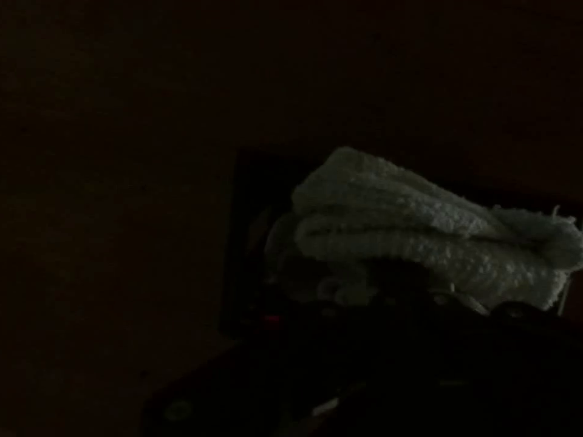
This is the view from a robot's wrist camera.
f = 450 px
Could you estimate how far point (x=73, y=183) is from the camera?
32.3cm
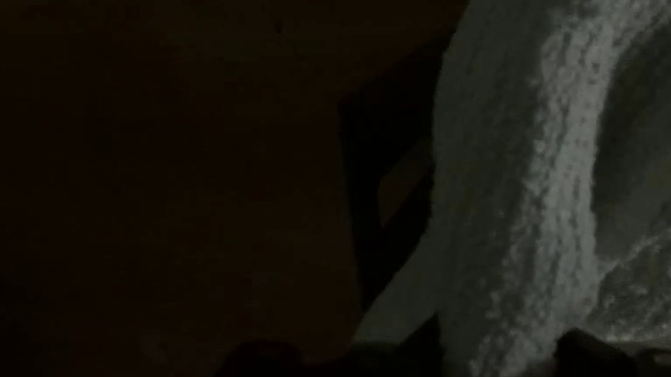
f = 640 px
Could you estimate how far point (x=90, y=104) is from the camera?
42.1cm
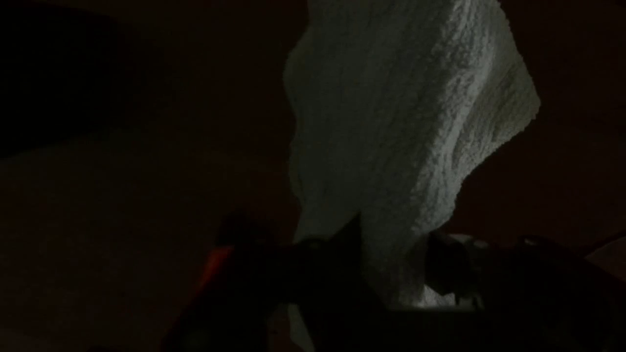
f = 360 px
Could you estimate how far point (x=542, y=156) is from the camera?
24.3cm
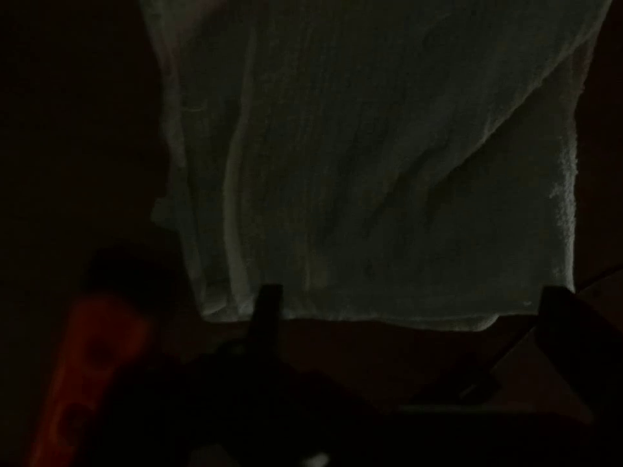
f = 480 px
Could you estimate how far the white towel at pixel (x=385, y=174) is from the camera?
23.4cm
